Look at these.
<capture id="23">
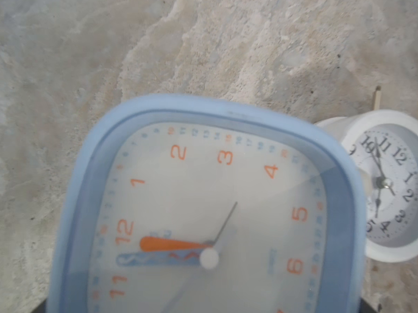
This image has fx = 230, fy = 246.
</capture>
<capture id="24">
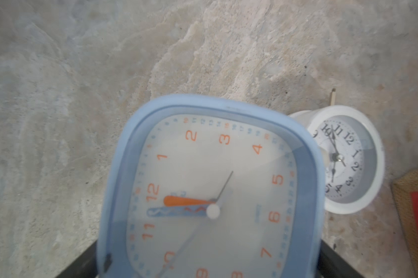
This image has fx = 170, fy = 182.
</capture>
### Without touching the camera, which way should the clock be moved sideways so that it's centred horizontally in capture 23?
Left

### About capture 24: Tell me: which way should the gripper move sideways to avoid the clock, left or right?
Left

